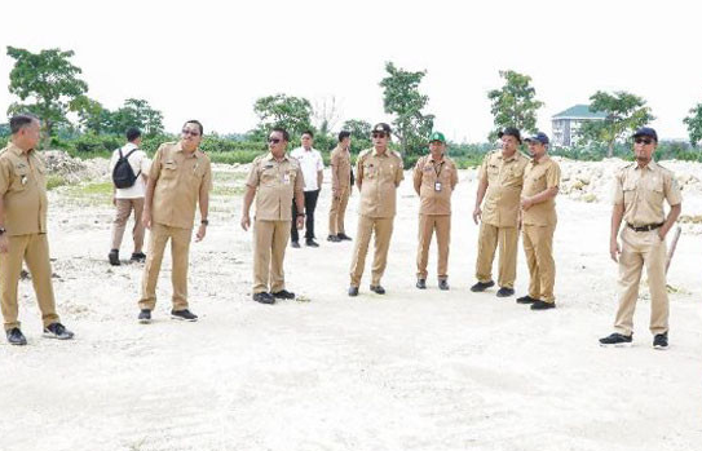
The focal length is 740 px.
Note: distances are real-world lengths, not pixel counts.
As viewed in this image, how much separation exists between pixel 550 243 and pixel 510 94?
1345 inches

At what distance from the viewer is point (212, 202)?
64.2 ft

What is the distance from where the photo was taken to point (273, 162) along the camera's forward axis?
784 cm

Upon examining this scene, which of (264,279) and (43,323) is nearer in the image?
(43,323)

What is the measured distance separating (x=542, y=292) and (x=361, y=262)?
195 centimetres

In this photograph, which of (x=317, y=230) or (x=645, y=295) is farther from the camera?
(x=317, y=230)

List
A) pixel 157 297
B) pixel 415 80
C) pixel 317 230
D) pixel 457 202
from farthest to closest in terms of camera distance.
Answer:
pixel 415 80, pixel 457 202, pixel 317 230, pixel 157 297

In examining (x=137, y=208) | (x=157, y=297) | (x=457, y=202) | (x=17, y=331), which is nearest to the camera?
(x=17, y=331)

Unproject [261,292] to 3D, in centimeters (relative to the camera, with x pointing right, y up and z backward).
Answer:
(-91, -69, -764)

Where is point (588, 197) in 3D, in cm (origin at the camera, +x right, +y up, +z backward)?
(681, 82, -2097)

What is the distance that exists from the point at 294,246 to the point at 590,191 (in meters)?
13.7

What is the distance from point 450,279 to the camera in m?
9.13

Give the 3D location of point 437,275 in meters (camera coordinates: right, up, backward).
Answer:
(1.02, -0.59, -8.71)

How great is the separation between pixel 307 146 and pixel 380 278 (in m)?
4.15

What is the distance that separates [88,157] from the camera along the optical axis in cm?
4216

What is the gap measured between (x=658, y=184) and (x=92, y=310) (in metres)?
5.19

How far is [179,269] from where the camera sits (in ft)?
22.3

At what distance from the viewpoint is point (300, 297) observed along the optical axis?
7.85 m

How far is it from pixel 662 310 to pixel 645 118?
37420mm

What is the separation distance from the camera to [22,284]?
821 centimetres

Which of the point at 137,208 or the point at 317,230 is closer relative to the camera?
the point at 137,208

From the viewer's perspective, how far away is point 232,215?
1627cm

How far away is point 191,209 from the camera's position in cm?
682
